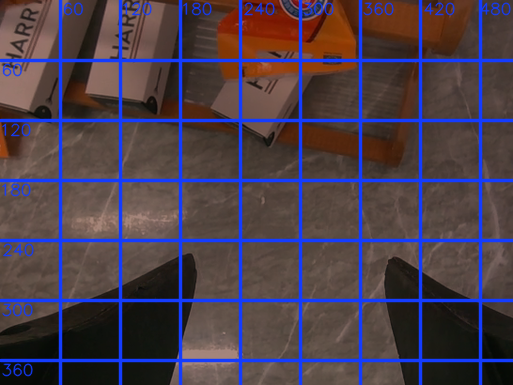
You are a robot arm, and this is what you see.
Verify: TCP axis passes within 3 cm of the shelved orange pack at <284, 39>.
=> no
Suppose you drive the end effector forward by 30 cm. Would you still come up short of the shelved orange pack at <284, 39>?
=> no
